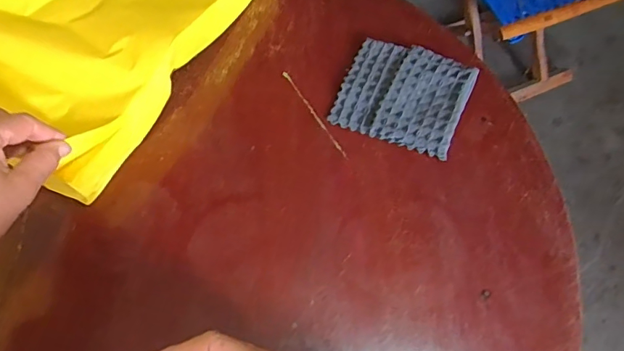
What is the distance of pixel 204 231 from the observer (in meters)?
0.428

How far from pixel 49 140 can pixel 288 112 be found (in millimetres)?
225

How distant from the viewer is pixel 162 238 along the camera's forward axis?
42.6 cm

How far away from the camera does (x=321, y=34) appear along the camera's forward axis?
54.0cm

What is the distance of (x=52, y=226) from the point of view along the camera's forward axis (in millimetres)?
427

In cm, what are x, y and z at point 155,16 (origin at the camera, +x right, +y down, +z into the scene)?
(-15.7, -16.0, 46.2)

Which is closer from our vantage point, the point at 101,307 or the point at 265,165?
the point at 101,307

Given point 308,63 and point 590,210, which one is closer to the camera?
point 308,63

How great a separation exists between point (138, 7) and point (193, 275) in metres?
0.279

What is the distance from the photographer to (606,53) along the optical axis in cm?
121.5

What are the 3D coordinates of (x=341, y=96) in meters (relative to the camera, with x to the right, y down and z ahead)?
(0.031, -0.084, 0.490)

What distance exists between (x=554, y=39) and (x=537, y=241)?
106.9 cm

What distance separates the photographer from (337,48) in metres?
0.527

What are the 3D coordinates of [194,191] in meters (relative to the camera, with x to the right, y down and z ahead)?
(-0.115, 0.016, 0.446)

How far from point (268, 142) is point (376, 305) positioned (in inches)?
7.63

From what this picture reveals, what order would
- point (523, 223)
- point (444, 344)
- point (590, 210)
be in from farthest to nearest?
point (590, 210)
point (523, 223)
point (444, 344)

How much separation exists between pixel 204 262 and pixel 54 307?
133 mm

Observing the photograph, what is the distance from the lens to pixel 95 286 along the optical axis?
1.338 ft

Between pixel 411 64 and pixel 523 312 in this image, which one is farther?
pixel 411 64

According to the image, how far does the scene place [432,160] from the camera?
46.0cm

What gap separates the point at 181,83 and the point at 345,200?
22.4cm

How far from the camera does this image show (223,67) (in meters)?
0.515

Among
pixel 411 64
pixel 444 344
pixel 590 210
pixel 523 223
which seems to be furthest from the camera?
pixel 590 210
